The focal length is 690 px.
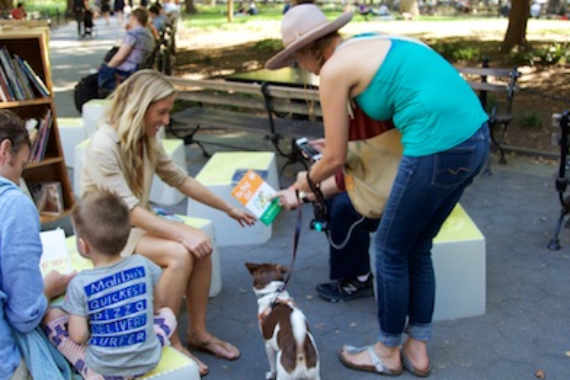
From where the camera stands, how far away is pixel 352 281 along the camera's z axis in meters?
4.42

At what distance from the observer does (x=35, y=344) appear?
2.49 meters

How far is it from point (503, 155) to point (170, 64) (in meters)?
8.33

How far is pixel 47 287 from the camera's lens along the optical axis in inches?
108

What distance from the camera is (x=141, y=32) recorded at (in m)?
8.73

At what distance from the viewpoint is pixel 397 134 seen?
3340 millimetres

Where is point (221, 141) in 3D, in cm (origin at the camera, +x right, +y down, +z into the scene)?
(-81, -61, 882)

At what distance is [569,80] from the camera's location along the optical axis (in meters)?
11.2

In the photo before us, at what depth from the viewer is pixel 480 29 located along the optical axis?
19.6 metres

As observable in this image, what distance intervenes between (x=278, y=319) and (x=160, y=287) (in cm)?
65

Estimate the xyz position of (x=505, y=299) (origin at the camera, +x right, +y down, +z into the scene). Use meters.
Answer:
(1.39, 0.69, 4.44)

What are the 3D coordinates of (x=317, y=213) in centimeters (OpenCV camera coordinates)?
(18, 13, 385)

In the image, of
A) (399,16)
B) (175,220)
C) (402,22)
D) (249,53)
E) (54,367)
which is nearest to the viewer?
(54,367)

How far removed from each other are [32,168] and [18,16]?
14543 millimetres

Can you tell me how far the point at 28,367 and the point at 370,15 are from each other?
125 ft

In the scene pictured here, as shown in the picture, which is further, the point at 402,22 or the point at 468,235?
the point at 402,22

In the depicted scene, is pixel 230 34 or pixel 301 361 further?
pixel 230 34

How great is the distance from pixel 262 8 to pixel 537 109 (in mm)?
46872

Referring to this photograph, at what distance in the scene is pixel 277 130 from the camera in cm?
705

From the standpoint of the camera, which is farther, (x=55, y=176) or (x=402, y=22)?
(x=402, y=22)

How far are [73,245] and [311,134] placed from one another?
3321 millimetres

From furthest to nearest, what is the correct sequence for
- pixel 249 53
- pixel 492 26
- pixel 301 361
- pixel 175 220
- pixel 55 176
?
pixel 492 26 → pixel 249 53 → pixel 55 176 → pixel 175 220 → pixel 301 361

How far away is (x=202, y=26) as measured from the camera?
83.3ft
